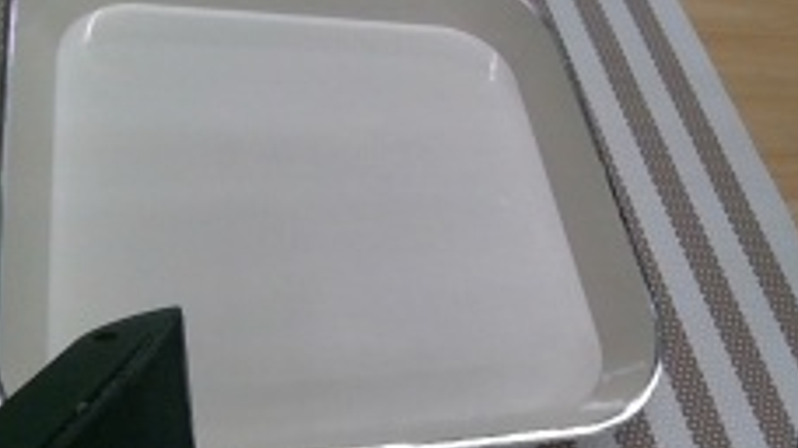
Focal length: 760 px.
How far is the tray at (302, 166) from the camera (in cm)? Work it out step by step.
Actual span ≈ 15.8 cm
Edge pixels: (1, 193), (626, 238)
Apparent span = √((626 − 1)² + (238 − 193)²) = 627 px
Depth = focal length × actual span / apparent span = 760 × 15.8 / 627 = 19.2 cm
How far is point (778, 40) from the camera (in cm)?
30.0
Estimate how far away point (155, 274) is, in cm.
17.9
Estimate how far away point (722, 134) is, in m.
0.262
